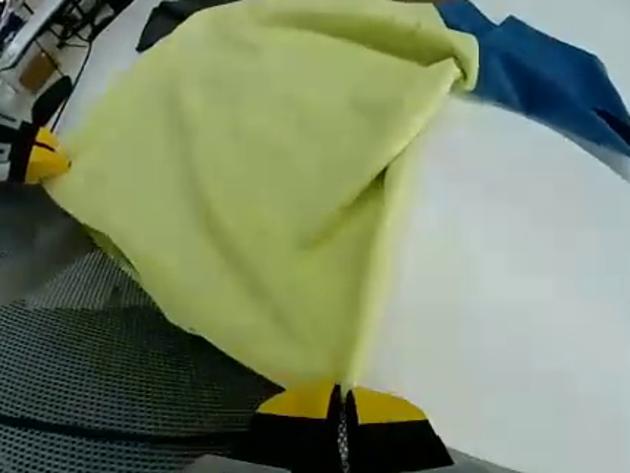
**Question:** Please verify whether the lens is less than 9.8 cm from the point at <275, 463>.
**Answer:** Yes.

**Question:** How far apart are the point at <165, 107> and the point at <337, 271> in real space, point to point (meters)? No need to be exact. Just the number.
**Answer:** 0.22

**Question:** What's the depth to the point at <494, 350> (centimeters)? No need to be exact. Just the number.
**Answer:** 14

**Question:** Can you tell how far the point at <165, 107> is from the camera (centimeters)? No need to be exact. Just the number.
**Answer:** 25

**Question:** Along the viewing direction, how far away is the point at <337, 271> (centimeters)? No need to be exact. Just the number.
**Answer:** 17

